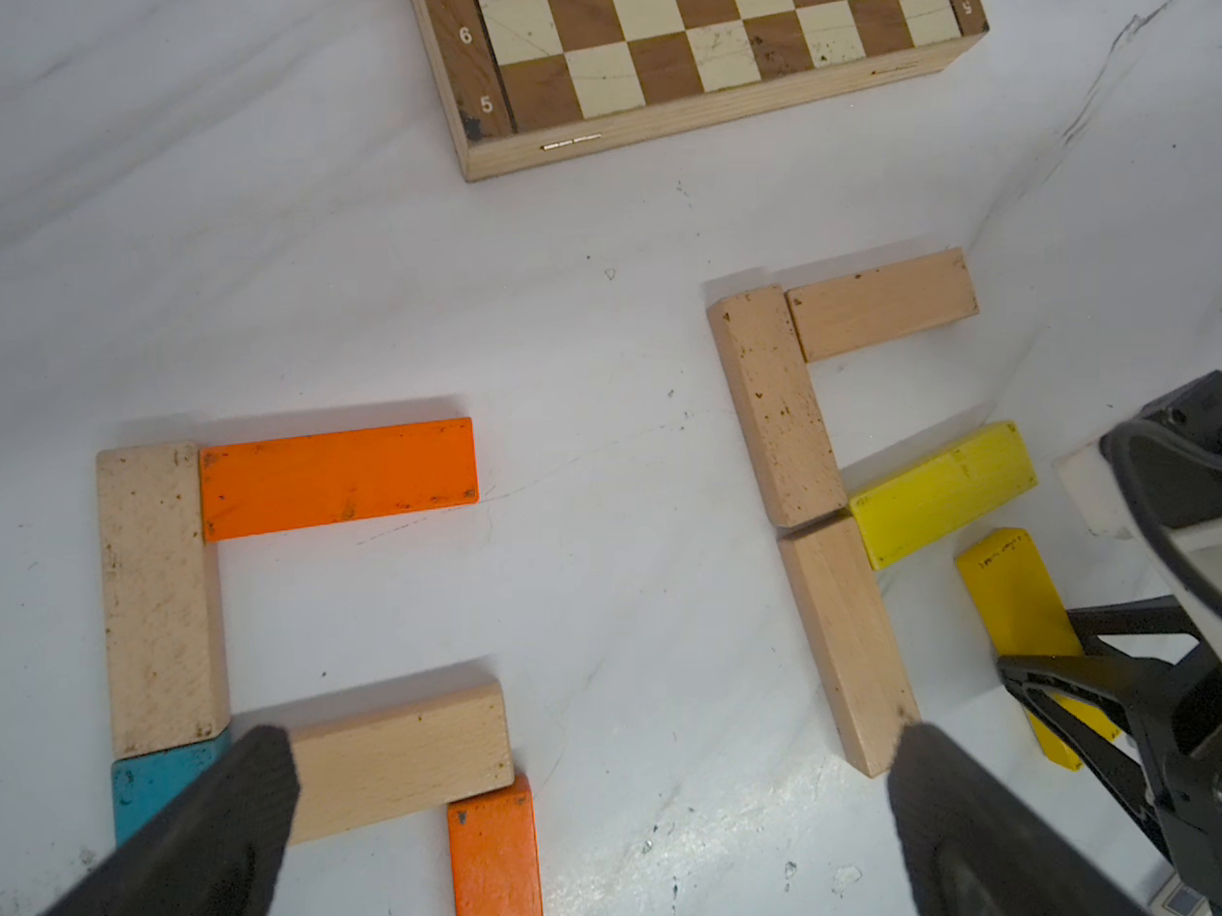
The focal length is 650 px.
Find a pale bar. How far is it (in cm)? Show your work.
Location: (882, 303)
Endpoints: (873, 268), (893, 340)
Apparent size = sqrt((893 - 873)^2 + (340 - 268)^2) = 75 px
Real size ≈ 3.0 cm
Distance from the camera = focal length * real size / apparent size = 650 * 3.0 / 75 = 26.0 cm
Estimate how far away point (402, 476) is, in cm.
22.8
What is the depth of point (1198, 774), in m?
0.188
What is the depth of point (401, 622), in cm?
23.4
